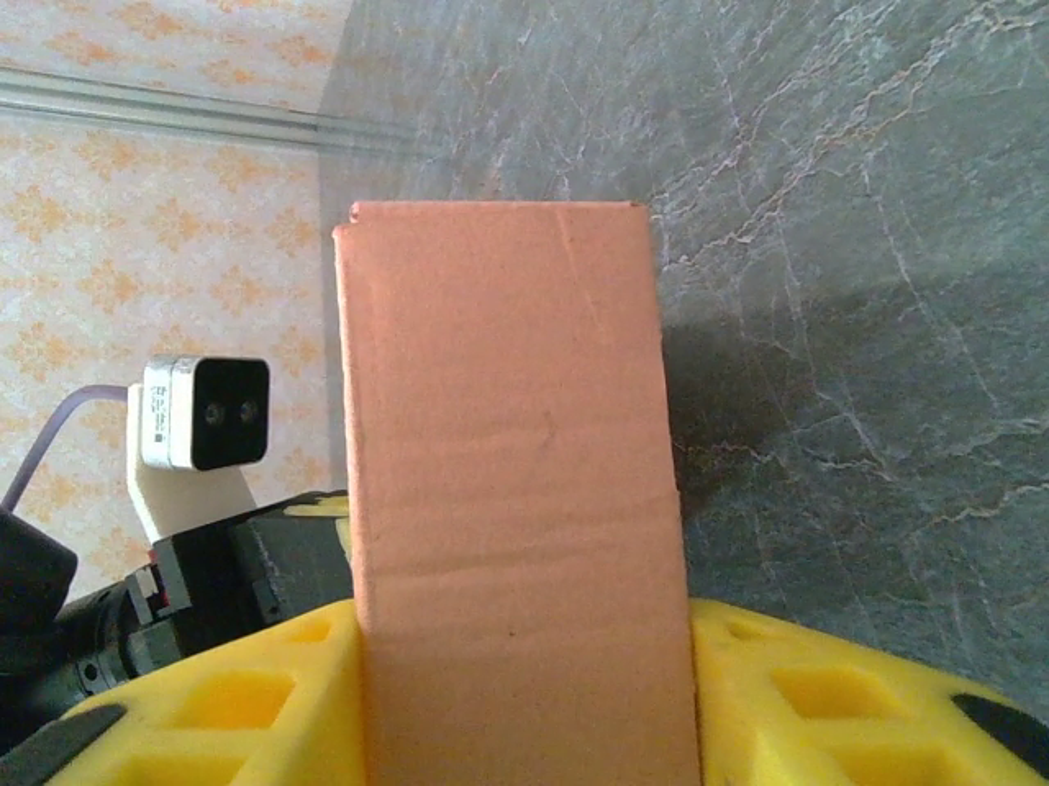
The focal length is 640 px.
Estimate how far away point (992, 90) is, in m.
0.100
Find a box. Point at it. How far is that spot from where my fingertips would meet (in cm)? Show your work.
Where the fingertips would meet: at (533, 628), depth ~ 9.3 cm
Box: at (515, 519), depth ~ 8.0 cm
Forward = object depth - fingertip depth = 8.0 - 9.3 = -1.3 cm
Right of the fingertips ~ -0.2 cm
Down from the fingertips ~ -1.9 cm
Total distance = sqrt(forward**2 + right**2 + down**2) = sqrt((-1.3)**2 + (-0.2)**2 + (-1.9)**2) = 2.3 cm
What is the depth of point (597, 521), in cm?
8.0
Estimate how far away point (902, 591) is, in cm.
11.6
